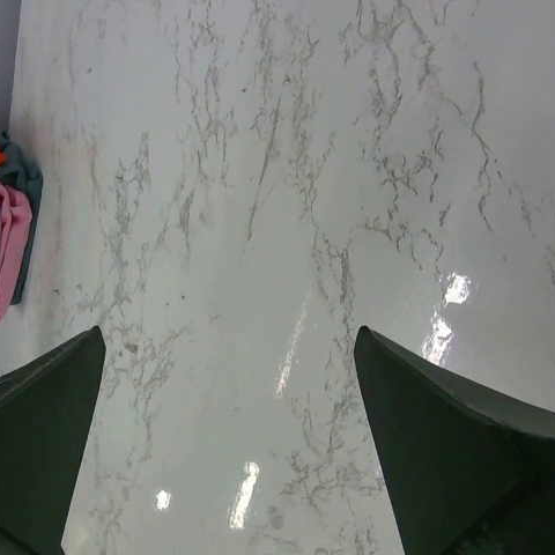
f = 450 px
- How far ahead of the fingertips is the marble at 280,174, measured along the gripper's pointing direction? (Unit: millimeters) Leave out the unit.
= 139
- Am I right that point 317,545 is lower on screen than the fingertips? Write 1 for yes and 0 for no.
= 1
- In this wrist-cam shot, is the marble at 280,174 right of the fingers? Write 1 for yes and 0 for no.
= 1
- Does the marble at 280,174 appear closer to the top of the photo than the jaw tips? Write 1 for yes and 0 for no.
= 1
